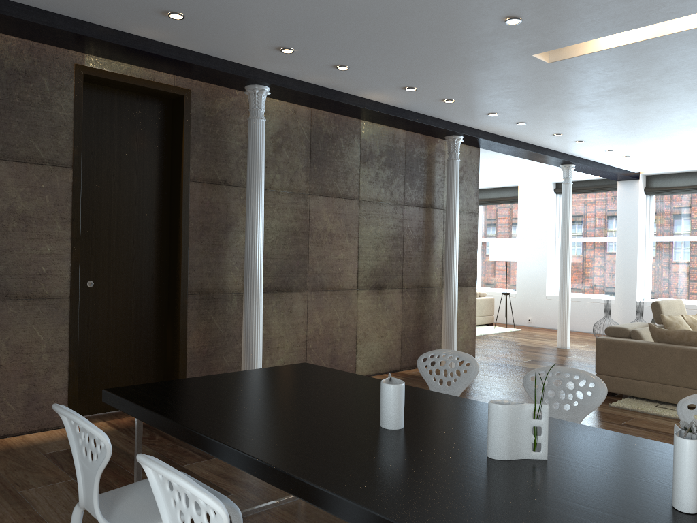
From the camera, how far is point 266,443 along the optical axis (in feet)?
6.62

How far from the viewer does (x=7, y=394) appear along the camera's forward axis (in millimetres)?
4374

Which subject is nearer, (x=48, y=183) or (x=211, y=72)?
(x=48, y=183)

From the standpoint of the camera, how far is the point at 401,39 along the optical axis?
177 inches

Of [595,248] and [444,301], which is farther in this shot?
[595,248]

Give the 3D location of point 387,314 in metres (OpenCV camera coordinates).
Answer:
(0.46, 0.63, 7.11)

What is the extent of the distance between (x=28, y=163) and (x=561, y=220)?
7689mm

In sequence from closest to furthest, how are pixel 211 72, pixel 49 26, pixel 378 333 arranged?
1. pixel 49 26
2. pixel 211 72
3. pixel 378 333

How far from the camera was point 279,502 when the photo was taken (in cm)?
329

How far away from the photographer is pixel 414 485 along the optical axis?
1669mm

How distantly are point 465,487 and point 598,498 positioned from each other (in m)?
0.35

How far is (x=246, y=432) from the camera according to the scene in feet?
7.04

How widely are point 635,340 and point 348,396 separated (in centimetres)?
437

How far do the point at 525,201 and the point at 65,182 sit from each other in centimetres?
1001

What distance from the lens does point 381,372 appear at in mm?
7059

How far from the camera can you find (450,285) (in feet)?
24.5

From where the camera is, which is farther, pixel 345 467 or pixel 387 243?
pixel 387 243

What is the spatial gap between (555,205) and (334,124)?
750 cm

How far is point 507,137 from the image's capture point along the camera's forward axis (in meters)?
7.99

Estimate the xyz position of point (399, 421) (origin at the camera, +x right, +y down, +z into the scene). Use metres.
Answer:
(0.19, 0.59, 2.22)

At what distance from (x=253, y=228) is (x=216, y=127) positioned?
3.23 ft

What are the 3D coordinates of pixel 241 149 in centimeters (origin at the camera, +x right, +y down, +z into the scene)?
(-101, -106, 570)

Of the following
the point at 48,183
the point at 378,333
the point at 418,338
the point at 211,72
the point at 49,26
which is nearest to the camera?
the point at 49,26
